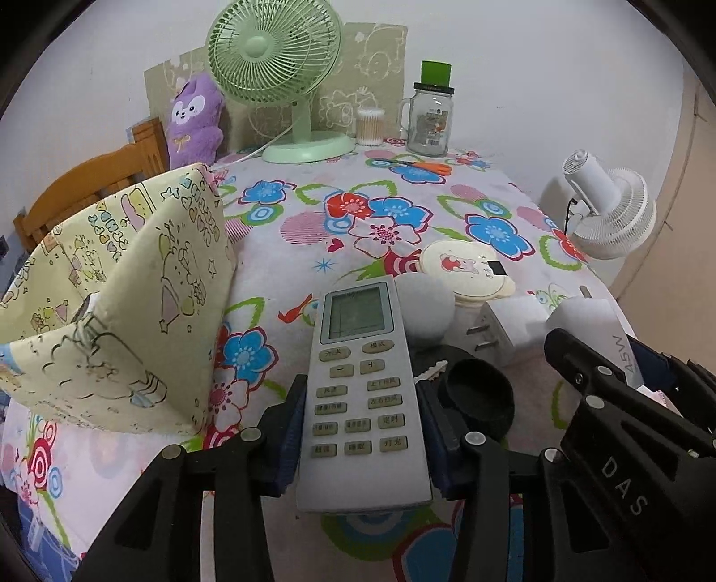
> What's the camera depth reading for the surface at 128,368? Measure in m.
roughly 0.071 meters
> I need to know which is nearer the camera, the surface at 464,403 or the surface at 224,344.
the surface at 464,403
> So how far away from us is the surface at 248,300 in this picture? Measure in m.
roughly 0.193 meters
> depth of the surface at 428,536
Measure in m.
roughly 0.096 meters
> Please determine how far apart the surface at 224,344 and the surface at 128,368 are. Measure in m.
roughly 0.096 meters
